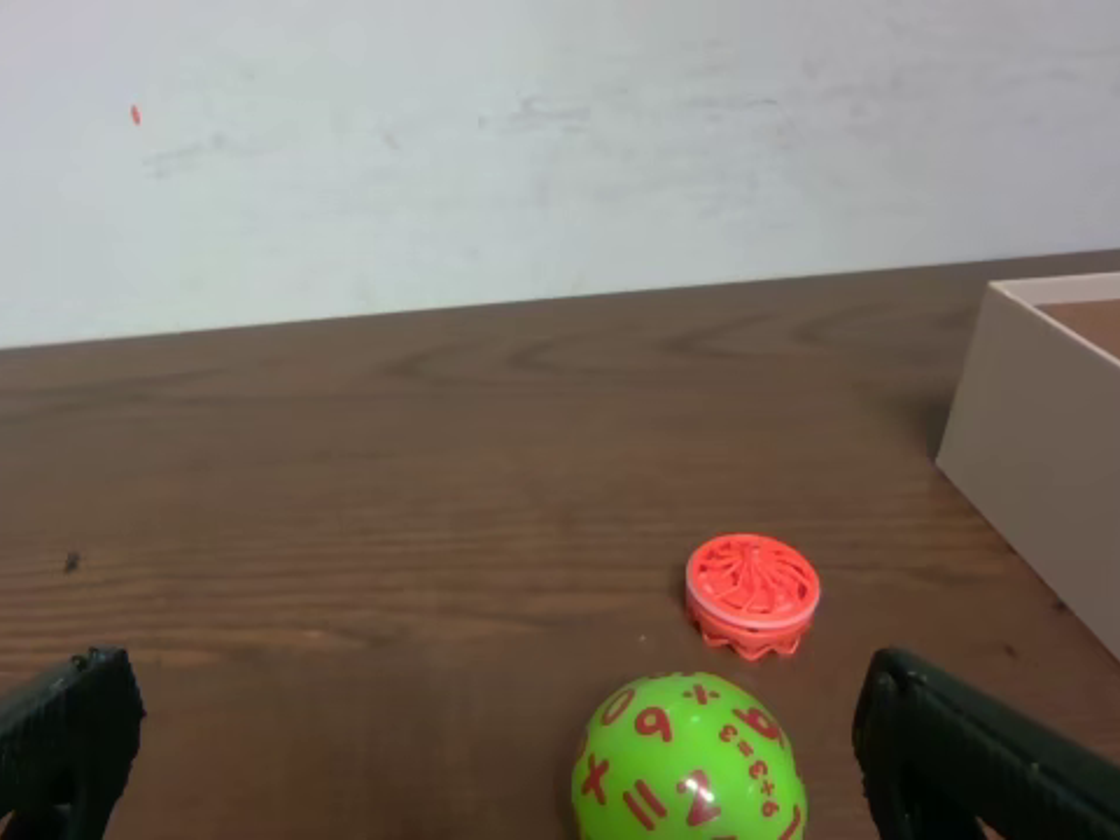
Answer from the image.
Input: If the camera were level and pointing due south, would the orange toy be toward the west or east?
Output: west
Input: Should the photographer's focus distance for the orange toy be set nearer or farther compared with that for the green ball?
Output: farther
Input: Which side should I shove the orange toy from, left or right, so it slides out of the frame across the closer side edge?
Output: left
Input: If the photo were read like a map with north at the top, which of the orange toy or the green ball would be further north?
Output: the orange toy
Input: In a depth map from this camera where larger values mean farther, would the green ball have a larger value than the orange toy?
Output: no
